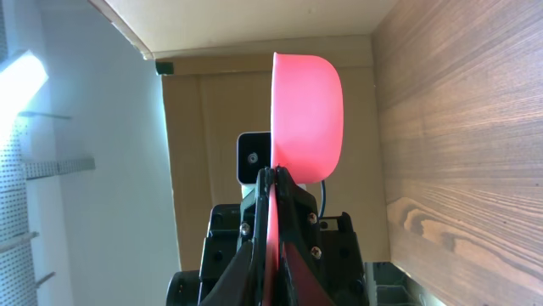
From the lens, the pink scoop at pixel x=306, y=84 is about 5 inches away.
